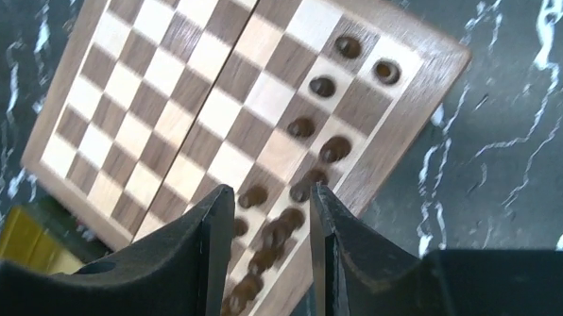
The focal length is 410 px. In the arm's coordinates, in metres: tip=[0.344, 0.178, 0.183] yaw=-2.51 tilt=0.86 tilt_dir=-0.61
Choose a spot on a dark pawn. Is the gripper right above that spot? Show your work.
Dark pawn: pixel (335, 149)
Spot straight below the gripper: (349, 156)
Gap right in the picture ≈ -0.007 m
Gap up in the picture ≈ 0.005 m
Picture right, in the arm's axes = (cos(yaw), sin(yaw)) = (cos(-2.51), sin(-2.51)) = (-0.807, -0.590)
Picture up, in the arm's axes = (-sin(yaw), cos(yaw)) = (0.590, -0.807)
Move = gap right × picture right + gap up × picture up = -0.007 × (-0.807, -0.590) + 0.005 × (0.590, -0.807) = (0.009, 0.000) m
Target = tip + move = (0.344, 0.178) + (0.009, 0.000) = (0.353, 0.178) m
Length of the move = √(0.009² + 0.000²) = 0.009 m
Lined up (within 0.02 m)? 0.009 < 0.02, so yes
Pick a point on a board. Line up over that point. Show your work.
Board: pixel (179, 92)
Spot straight below the gripper: (349, 156)
Gap right in the picture ≈ -0.135 m
Gap up in the picture ≈ 0.046 m
Picture right, in the arm's axes = (cos(yaw), sin(yaw)) = (cos(-2.51), sin(-2.51)) = (-0.807, -0.590)
Picture up, in the arm's axes = (-sin(yaw), cos(yaw)) = (0.590, -0.807)
Move = gap right × picture right + gap up × picture up = -0.135 × (-0.807, -0.590) + 0.046 × (0.590, -0.807) = (0.136, 0.043) m
Target = tip + move = (0.344, 0.178) + (0.136, 0.043) = (0.480, 0.221) m
Length of the move = √(0.136² + 0.043²) = 0.143 m
Already lined up (within 0.02 m)? 0.143 ≥ 0.02, so no
